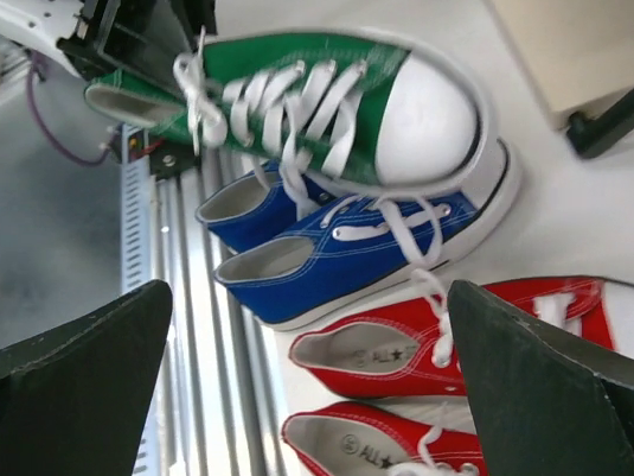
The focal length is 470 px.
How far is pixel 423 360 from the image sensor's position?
0.922 feet

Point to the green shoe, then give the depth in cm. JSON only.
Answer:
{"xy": [321, 95], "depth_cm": 24.5}

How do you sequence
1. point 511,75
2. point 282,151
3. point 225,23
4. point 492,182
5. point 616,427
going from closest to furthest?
point 616,427 → point 282,151 → point 492,182 → point 511,75 → point 225,23

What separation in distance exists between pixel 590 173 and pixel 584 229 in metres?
0.048

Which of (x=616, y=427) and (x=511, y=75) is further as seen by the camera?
(x=511, y=75)

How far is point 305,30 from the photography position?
26.8 centimetres

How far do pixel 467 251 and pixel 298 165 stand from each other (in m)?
0.173

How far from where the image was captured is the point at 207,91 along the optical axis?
258 millimetres

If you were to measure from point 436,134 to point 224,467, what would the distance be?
31.5cm

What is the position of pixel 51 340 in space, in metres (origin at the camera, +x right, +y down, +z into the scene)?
(-0.054, 0.021, 0.094)

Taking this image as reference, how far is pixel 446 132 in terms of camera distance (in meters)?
0.237

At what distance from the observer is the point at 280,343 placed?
0.408 m

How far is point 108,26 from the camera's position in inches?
11.87

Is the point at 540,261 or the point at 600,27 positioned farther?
the point at 600,27

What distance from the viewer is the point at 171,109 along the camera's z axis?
28.6 cm

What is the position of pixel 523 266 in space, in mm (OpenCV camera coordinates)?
(156, 21, 350)

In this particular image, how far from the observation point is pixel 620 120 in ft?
1.056

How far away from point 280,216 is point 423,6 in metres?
0.293
